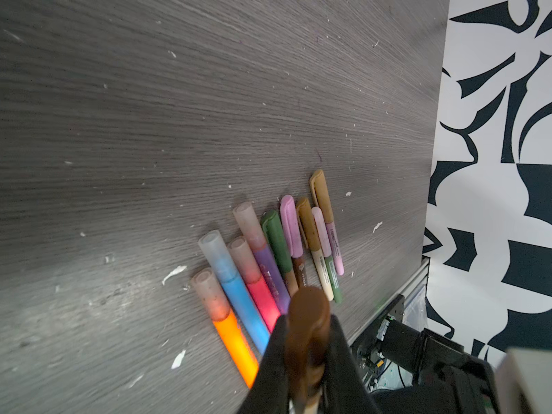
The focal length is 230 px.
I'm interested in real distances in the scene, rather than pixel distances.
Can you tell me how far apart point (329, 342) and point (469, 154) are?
25.96 inches

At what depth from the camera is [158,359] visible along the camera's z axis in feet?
0.552

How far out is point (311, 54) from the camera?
0.212 m

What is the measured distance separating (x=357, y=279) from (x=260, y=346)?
188 mm

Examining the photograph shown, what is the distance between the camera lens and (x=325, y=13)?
8.54 inches

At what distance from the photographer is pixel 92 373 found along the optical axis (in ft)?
0.479

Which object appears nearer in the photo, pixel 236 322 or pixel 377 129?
pixel 236 322

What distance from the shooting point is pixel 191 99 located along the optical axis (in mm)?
154

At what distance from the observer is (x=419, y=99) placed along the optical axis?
415 mm

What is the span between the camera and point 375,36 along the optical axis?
0.928ft

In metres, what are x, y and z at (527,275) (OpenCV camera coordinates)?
(0.569, 0.147, 0.460)

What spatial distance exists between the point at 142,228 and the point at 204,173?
4.8cm

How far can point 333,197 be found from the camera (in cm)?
27.3

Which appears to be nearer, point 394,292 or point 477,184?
point 394,292

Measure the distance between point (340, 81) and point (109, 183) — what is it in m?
0.231

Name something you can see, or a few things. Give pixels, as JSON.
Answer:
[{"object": "brown cap", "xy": [307, 323]}]

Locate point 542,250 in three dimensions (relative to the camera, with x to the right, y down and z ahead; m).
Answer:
(0.578, 0.091, 0.436)

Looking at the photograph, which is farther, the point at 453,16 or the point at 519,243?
the point at 453,16
